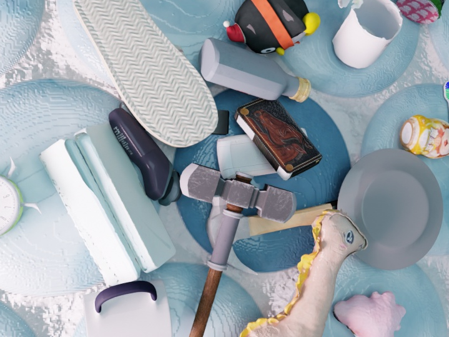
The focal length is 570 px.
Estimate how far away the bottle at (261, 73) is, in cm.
79.7
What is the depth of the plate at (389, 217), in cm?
84.2
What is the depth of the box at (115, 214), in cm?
72.9
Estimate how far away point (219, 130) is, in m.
0.782
